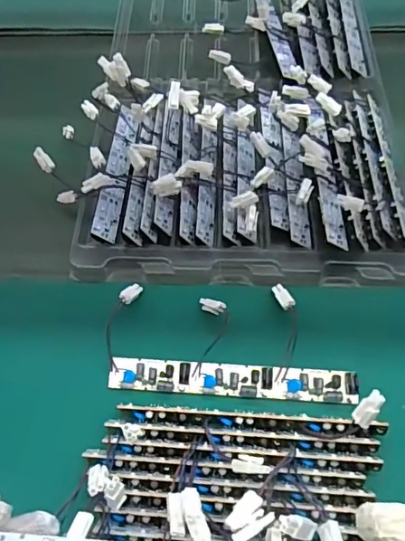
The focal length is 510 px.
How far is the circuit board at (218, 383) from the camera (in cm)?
39.5
